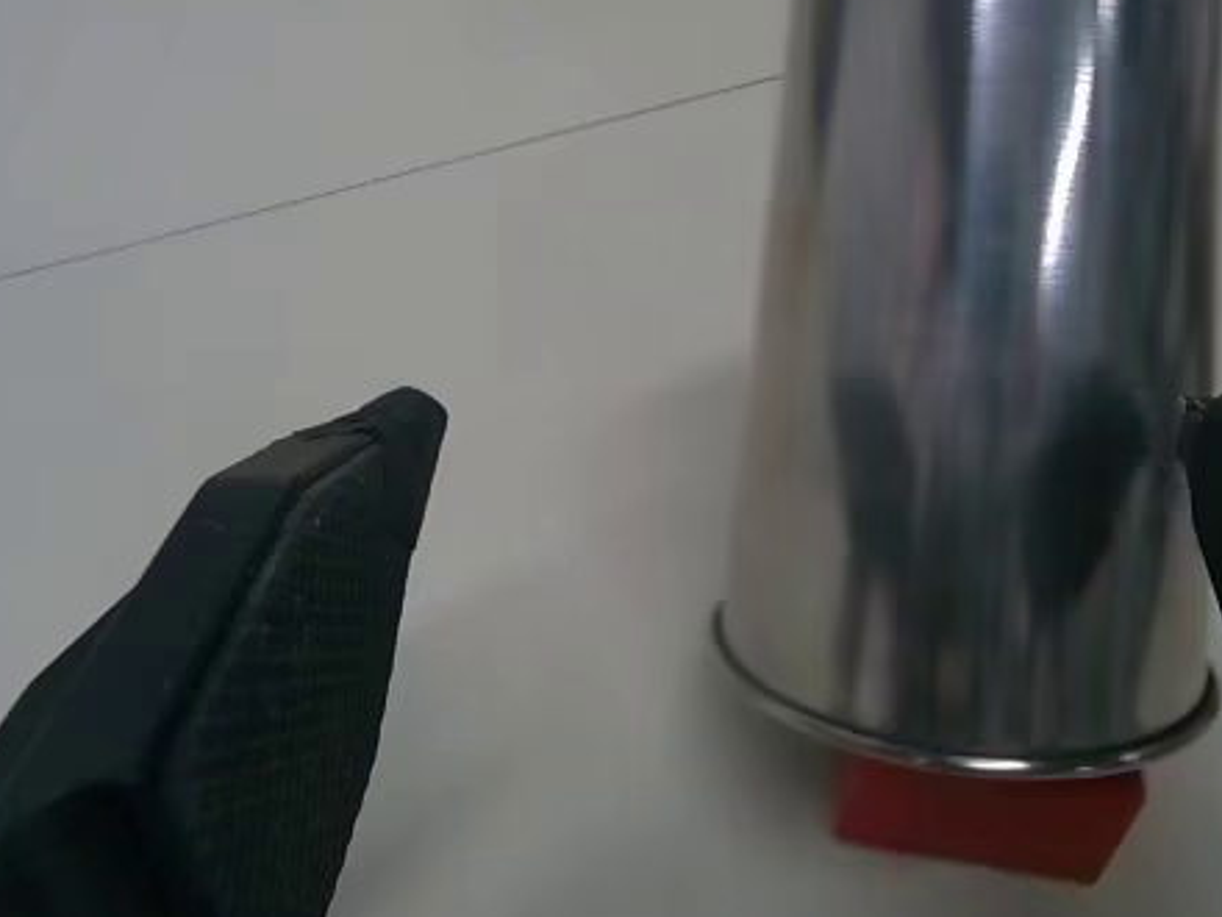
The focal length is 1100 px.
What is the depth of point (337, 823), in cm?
7.5
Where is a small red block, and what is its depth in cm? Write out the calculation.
Position in the image: (1042, 826)
Opposite edges: (836, 814), (1128, 829)
Size in pixels = sqrt((1128 - 836)^2 + (829 - 814)^2) = 292 px
Real size ≈ 3.1 cm
Depth = focal length * real size / size in pixels = 1100 * 3.1 / 292 = 11.7 cm
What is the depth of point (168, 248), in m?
0.216
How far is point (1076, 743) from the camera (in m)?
0.106
